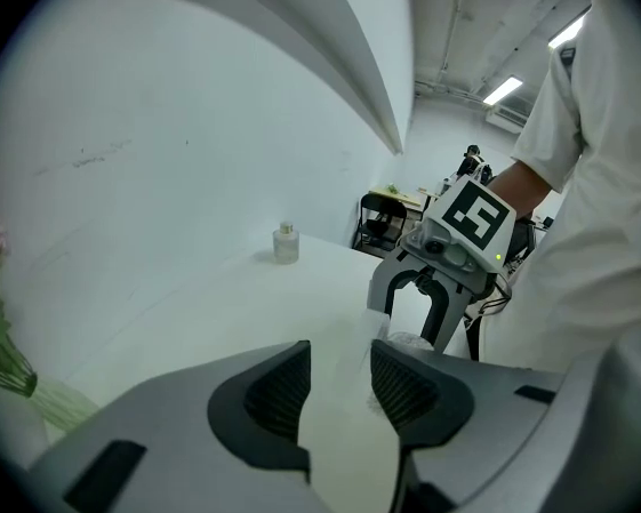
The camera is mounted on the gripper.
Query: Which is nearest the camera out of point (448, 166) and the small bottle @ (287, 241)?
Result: The small bottle @ (287, 241)
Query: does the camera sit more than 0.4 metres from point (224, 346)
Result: No
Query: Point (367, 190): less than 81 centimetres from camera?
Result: No
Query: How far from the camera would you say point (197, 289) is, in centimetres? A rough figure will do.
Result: 34 centimetres
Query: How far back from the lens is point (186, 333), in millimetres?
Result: 251 millimetres
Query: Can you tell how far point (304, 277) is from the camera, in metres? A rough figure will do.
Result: 0.41 metres
